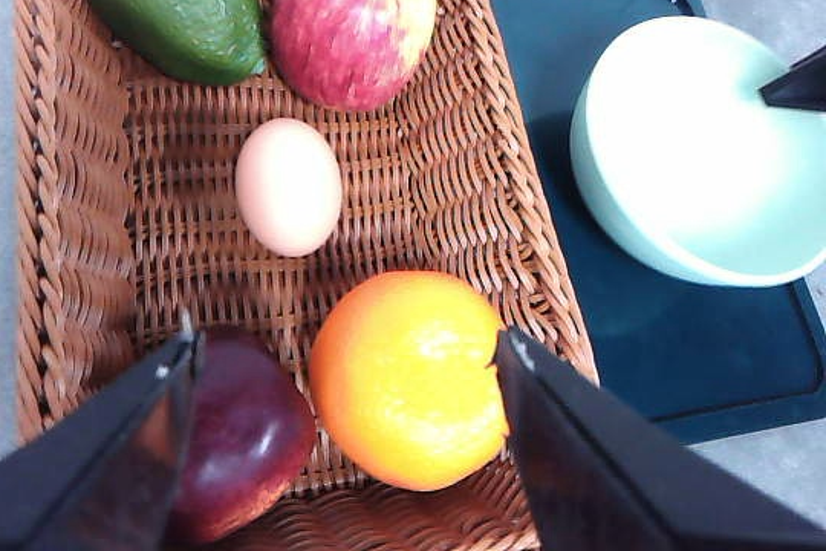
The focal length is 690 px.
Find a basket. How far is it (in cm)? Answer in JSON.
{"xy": [133, 236], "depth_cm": 29.1}
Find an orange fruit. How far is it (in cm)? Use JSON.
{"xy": [403, 371], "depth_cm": 23.8}
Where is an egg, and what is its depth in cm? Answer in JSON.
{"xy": [286, 172], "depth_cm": 27.5}
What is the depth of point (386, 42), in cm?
28.4
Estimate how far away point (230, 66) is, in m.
0.296
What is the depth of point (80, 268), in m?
0.241
